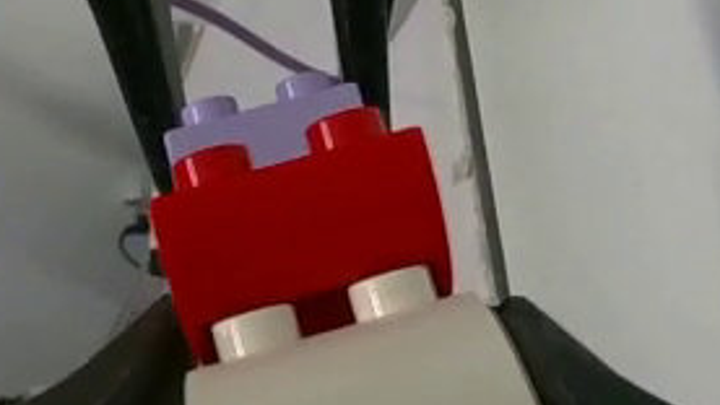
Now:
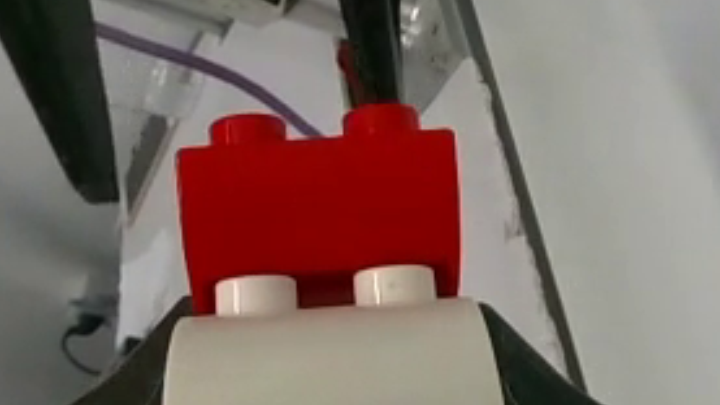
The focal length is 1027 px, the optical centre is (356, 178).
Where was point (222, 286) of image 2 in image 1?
moved
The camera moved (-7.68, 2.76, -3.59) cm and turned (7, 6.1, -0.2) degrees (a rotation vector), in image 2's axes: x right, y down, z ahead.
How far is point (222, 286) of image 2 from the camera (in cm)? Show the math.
In image 1: it moved, so can't triangulate
Estimated depth ≈ 11.6 cm
